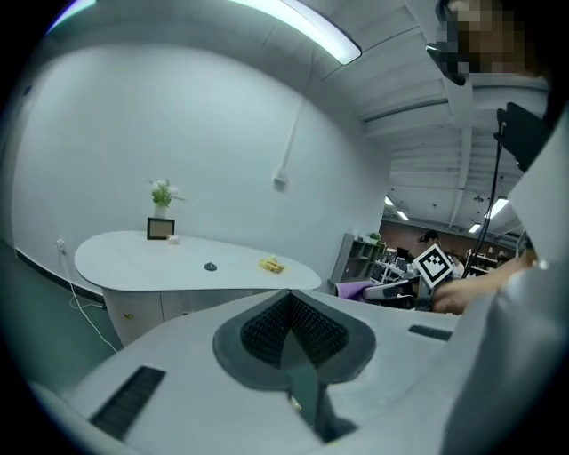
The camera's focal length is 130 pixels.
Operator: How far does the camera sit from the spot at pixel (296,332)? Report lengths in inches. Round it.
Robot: 4 inches
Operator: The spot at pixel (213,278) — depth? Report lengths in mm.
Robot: 460 millimeters
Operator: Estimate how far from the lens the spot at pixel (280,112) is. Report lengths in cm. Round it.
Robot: 91 centimeters
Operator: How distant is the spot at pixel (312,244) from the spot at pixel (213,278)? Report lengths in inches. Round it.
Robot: 40 inches
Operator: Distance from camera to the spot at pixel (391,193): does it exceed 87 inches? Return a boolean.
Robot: true
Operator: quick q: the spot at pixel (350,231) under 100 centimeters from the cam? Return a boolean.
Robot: false
